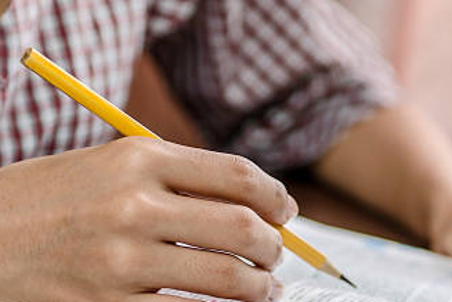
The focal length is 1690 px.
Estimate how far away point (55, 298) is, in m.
0.680
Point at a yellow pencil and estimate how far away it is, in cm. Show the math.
Position in the image: (138, 129)
Edge pixels: (22, 54), (354, 287)
Span in the image = √((354 − 22)² + (287 − 54)²) = 406 px
Actual span ≈ 17.0 cm
Distance from the camera = focal length × actual span / span in the image = 1690 × 17.0 / 406 = 70.8 cm
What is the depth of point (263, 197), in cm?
70.4
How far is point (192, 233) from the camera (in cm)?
68.7
